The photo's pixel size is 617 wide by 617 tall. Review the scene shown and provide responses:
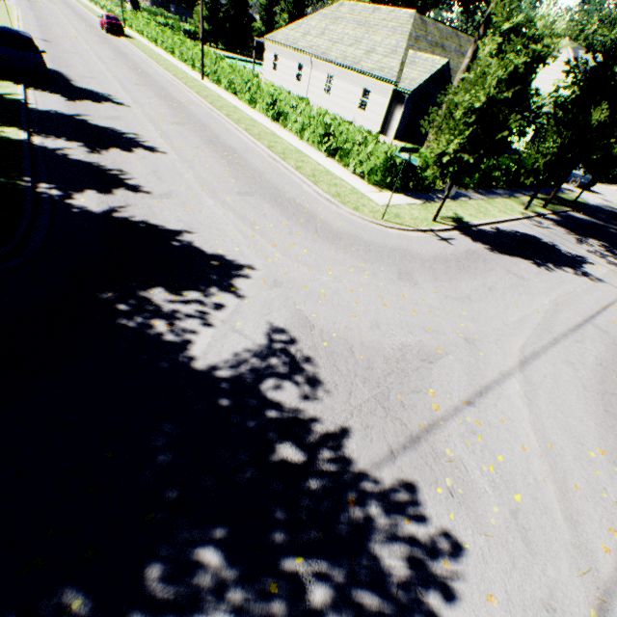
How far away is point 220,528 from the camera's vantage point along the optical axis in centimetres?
359

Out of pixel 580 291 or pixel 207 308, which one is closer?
pixel 207 308

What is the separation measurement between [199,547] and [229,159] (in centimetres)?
1321

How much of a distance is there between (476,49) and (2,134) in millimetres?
20196

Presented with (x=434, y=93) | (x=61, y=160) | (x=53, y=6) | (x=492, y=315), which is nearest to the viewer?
(x=492, y=315)

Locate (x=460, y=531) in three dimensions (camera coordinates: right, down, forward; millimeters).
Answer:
(2032, 2987, 4129)

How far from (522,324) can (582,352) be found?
5.00 feet

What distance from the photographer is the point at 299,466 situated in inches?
170

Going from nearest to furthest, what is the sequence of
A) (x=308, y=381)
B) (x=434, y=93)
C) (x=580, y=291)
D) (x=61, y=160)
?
1. (x=308, y=381)
2. (x=61, y=160)
3. (x=580, y=291)
4. (x=434, y=93)

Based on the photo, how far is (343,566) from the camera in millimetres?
3580

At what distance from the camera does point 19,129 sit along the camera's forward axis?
1043 centimetres

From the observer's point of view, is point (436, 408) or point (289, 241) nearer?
point (436, 408)

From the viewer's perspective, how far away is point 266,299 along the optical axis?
6793 mm

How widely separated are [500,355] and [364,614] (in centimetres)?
581

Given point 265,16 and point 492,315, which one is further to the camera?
point 265,16

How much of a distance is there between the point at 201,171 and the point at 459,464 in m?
11.8

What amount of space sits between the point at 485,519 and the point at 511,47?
1115cm

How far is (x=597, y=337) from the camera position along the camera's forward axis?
339 inches

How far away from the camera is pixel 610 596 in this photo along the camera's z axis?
394 centimetres

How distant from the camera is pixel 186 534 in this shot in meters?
3.49

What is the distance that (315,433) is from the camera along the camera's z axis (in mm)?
4727

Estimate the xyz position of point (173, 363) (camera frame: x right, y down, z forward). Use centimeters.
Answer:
(-223, 91, 508)

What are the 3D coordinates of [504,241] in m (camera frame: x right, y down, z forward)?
(8.10, -2.77, 12.74)
